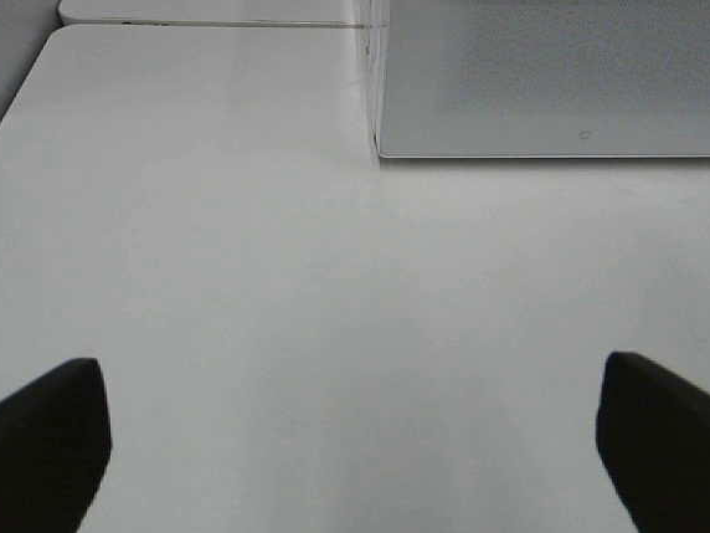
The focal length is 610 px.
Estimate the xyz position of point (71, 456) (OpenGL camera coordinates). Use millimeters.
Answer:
(-48, -32, -107)

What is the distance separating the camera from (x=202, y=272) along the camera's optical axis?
46.7 centimetres

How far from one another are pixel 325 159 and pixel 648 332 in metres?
0.295

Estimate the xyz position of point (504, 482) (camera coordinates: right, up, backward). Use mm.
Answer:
(89, -128, -371)

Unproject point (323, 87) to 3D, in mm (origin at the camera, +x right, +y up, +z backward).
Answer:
(-32, 182, -616)

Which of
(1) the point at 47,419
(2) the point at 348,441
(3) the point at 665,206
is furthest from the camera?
(3) the point at 665,206

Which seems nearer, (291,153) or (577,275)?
(577,275)

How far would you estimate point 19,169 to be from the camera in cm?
53.7

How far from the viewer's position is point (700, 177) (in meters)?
0.537

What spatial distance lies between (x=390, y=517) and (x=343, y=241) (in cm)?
21.0

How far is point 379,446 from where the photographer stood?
383 mm

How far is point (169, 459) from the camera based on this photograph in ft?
1.239

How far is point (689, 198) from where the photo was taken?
520mm

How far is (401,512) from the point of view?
1.180 feet

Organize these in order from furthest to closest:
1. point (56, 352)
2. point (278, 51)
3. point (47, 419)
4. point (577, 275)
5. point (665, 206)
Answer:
point (278, 51) → point (665, 206) → point (577, 275) → point (56, 352) → point (47, 419)

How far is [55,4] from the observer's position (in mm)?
697

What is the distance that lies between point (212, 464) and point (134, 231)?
208 millimetres

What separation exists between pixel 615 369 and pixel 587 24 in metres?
0.398

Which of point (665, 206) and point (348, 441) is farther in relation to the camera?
point (665, 206)

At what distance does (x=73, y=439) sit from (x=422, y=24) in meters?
0.390

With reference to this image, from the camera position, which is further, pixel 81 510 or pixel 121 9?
pixel 121 9

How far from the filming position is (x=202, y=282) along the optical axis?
0.461 metres

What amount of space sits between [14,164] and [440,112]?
1.223 feet
